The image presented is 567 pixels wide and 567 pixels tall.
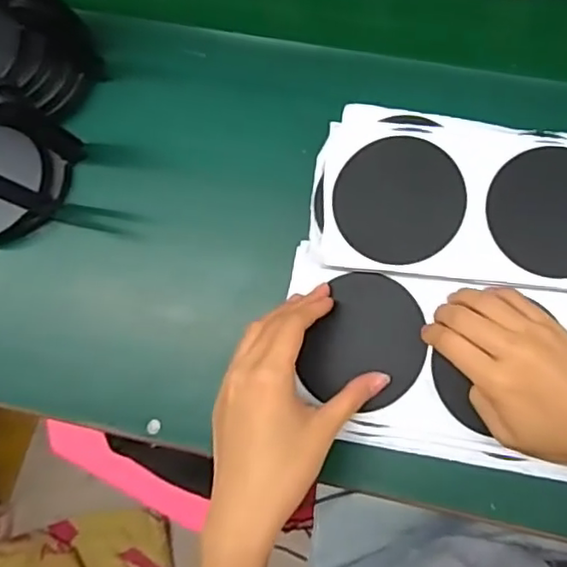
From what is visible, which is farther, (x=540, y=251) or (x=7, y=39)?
(x=7, y=39)

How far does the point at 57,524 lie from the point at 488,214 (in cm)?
110.7

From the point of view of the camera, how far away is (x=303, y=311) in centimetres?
41.8

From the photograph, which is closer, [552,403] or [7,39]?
[552,403]

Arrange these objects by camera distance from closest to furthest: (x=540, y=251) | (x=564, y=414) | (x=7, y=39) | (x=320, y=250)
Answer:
(x=564, y=414) → (x=540, y=251) → (x=320, y=250) → (x=7, y=39)

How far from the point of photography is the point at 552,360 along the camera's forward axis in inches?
14.06

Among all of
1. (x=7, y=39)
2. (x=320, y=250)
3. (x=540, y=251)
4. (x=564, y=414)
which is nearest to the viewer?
(x=564, y=414)

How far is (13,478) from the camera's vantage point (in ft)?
4.305

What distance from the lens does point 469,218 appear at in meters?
0.412

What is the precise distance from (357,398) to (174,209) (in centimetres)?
25.4

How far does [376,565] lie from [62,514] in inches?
36.94

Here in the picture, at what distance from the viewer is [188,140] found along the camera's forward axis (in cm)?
56.8

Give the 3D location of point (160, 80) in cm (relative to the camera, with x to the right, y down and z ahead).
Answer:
(-10.7, -18.4, 56.2)

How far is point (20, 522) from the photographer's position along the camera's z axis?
4.325 feet

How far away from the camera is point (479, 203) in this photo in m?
0.411

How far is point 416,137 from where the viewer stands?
432mm

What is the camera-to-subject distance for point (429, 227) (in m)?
0.421

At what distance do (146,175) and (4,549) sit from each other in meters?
0.862

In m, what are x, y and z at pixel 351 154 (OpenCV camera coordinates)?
(0.051, -0.096, 0.441)

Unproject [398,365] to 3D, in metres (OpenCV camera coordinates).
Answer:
(0.082, 0.056, 0.432)

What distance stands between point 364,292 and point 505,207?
0.119 metres

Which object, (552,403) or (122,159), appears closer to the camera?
(552,403)

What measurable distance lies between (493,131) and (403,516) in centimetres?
35.6
